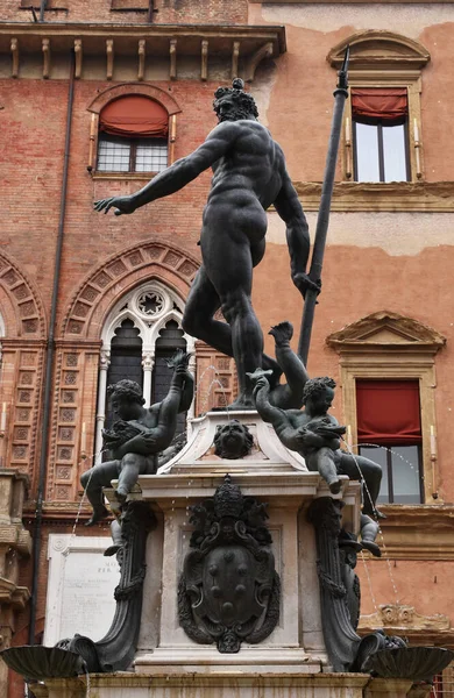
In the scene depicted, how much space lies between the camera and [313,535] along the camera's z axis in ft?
20.7

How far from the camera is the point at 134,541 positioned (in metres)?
6.35

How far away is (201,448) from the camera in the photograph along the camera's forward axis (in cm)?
676

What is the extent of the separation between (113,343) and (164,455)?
12.4 meters

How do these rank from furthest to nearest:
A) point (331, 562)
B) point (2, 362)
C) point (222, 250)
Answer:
1. point (2, 362)
2. point (222, 250)
3. point (331, 562)

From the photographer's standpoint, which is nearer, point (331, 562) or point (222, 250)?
point (331, 562)

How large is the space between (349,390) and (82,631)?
5660 mm

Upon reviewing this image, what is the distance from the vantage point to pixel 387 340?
19234 millimetres

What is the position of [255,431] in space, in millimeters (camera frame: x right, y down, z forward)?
(167, 480, 6840)

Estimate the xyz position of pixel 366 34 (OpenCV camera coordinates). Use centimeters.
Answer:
(254, -576, 2138)

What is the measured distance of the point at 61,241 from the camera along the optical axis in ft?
64.9

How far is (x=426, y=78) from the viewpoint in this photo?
21.2 m

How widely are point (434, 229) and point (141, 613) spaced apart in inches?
587

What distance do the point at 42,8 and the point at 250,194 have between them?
15.5m

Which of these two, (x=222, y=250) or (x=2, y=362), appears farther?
(x=2, y=362)

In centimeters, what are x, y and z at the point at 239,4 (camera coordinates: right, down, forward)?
(23, -649, 2198)

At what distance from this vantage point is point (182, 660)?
19.6ft

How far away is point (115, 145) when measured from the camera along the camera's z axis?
21016 mm

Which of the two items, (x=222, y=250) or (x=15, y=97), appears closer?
(x=222, y=250)

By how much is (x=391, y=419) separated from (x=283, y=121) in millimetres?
5791

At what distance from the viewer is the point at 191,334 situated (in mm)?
7840

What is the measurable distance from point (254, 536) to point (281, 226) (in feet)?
47.2

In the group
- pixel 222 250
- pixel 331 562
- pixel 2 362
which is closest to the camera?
pixel 331 562
